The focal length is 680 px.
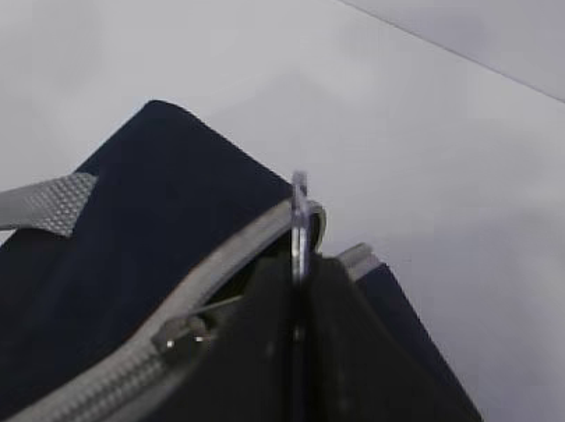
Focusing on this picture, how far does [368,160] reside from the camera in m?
0.441

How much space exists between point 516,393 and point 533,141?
0.170 m

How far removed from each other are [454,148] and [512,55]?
80mm

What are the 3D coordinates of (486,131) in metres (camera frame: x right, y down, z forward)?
(0.137, -0.054, 0.455)

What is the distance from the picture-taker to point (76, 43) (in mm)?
480

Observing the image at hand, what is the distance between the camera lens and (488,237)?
16.39 inches

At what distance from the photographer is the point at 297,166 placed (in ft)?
1.431

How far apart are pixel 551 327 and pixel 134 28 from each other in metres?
0.340

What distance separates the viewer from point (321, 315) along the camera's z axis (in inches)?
3.79

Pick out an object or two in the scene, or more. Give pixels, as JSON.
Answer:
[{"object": "zipper slider", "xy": [182, 333]}]

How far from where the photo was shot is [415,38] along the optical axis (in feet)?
1.625

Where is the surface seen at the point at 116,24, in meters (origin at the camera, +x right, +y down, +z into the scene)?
(-0.120, -0.135, 0.491)

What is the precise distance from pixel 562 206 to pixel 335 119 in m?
0.155

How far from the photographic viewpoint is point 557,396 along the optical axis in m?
0.371

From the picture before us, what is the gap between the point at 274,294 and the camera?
0.102 metres
